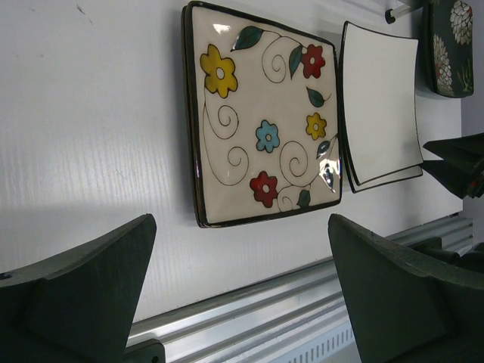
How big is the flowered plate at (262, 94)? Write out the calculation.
True size ≈ 21.1 cm
Edges: (257, 17), (270, 219)
Apparent size = √((270 − 257)² + (219 − 17)²) = 202 px
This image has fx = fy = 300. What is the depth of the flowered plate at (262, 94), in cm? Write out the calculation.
Depth = focal length × true size / apparent size = 300 × 21.1 / 202 = 31.3 cm
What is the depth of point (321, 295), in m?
0.418
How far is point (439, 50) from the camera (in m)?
0.586
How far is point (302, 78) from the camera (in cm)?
35.4
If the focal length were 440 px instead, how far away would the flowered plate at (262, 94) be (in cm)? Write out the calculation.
Depth = focal length × true size / apparent size = 440 × 21.1 / 202 = 46.0 cm
